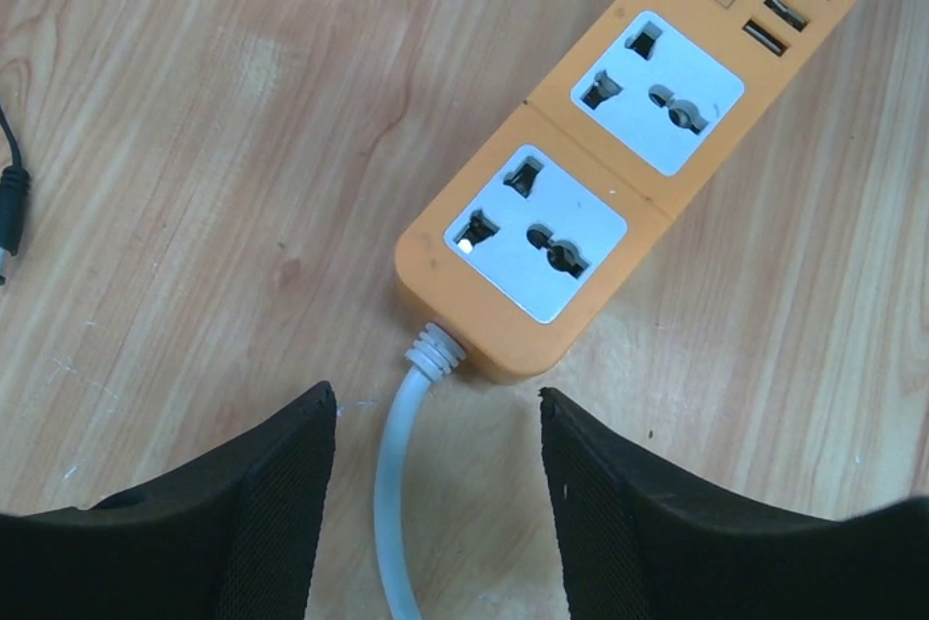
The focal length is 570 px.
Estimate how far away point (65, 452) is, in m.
0.159
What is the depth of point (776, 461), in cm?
16.5
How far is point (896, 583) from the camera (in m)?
0.036
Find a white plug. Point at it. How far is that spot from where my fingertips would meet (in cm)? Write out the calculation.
Where the fingertips would meet: pixel (434, 395), depth ≈ 14.9 cm
White plug: pixel (655, 92), depth ≈ 14.9 cm
Forward = object depth − fingertip depth = 14.9 − 14.9 = 0.0 cm
Right of the fingertips ≈ 5.8 cm
Down from the fingertips ≈ -7.9 cm
Distance = √(forward² + right² + down²) = √(0.0² + 5.8² + (-7.9)²) = 9.8 cm
